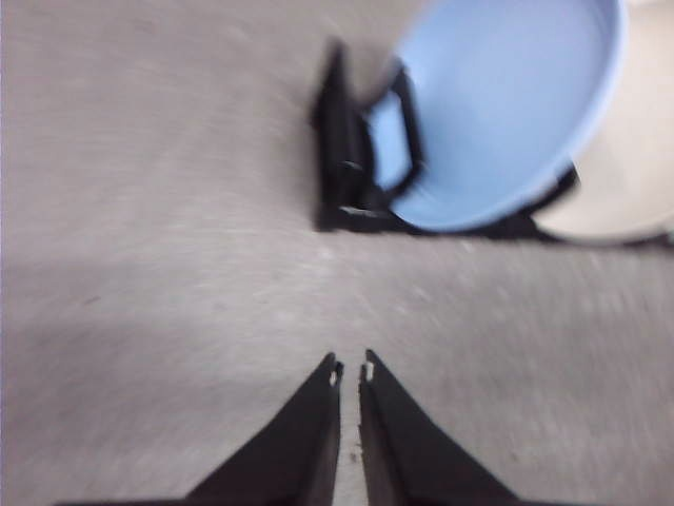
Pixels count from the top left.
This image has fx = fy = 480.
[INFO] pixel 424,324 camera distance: 348 mm.
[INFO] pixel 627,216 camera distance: 358 mm.
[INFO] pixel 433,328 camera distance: 348 mm.
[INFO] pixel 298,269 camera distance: 340 mm.
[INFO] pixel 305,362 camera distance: 308 mm.
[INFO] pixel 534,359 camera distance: 359 mm.
